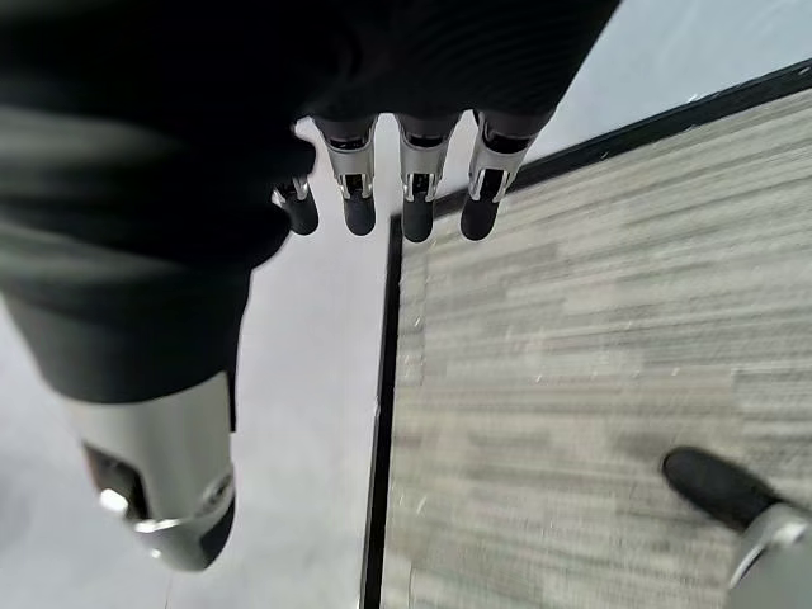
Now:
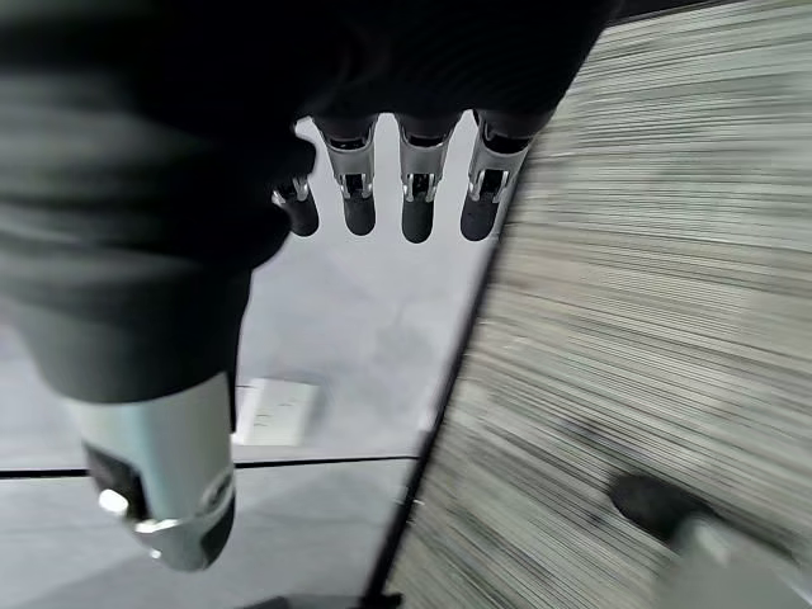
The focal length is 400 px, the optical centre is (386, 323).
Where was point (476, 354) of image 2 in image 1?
[390, 506]
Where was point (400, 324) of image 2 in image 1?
[300, 506]
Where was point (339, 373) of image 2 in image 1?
[242, 582]
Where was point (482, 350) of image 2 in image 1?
[395, 500]
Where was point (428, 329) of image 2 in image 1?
[331, 500]
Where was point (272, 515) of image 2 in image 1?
out of view
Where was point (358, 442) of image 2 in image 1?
out of view
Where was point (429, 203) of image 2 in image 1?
on the gripper
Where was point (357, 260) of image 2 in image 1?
[240, 463]
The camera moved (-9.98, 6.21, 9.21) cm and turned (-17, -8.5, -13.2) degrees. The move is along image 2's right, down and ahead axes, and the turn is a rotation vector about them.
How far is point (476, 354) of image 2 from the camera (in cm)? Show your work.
Match in image 1: (390, 506)
Lens distortion: small
With the camera's turn undone = (390, 506) rotated by (17, 8.5, 13.2) degrees = (421, 381)
Disparity in x = 421 − 476 = -55 px
Pixels from centre = 421 − 386 = 35 px
Depth = (focal length × move right − pixels from centre × move ahead) / disparity = (400 × (-9.98) − 35 × 9.21) / (-55) = (-3992 − 322.35) / (-55) = -4314.35 / (-55) = 78.4 cm
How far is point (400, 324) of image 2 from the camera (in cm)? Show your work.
Match in image 1: (300, 506)
Lens distortion: small
With the camera's turn undone = (300, 506) rotated by (17, 8.5, 13.2) degrees = (342, 359)
Disparity in x = 342 − 400 = -58 px
Pixels from centre = 342 − 386 = -44 px
Depth = (focal length × move right − pixels from centre × move ahead) / disparity = (400 × (-9.98) − (-44) × 9.21) / (-58) = (-3992 − (-405.24)) / (-58) = -3586.76 / (-58) = 61.8 cm
